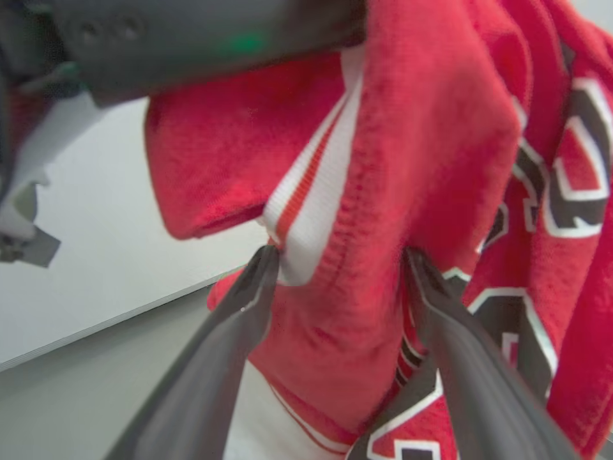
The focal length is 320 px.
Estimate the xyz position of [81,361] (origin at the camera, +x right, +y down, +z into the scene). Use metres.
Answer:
(-0.416, 0.244, 0.597)

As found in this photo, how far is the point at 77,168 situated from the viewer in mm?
440

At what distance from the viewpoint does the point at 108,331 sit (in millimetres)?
658

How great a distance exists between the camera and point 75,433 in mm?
497

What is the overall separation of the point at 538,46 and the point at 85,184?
53.0 centimetres

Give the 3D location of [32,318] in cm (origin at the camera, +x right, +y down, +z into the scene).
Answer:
(-41.7, 13.5, 49.3)

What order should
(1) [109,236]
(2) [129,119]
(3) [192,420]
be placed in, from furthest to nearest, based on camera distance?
(1) [109,236] > (2) [129,119] > (3) [192,420]

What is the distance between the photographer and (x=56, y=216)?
0.45m

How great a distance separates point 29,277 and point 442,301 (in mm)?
581

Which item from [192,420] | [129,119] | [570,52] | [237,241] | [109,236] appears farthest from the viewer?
[237,241]

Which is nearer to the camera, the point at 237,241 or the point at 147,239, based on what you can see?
the point at 147,239

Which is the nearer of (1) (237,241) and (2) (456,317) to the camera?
(2) (456,317)

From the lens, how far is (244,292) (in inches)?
3.51

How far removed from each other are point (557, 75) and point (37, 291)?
63.2cm

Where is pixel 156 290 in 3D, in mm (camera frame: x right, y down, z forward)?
(-290, 118, 629)

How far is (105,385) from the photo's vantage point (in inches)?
22.33

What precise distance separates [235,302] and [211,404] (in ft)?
0.09

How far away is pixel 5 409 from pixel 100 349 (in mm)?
155

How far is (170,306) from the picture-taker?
0.74 meters

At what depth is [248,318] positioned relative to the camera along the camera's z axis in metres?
0.09

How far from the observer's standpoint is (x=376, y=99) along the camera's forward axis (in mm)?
71

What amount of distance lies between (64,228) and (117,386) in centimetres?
29.9

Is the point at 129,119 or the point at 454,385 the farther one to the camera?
the point at 129,119
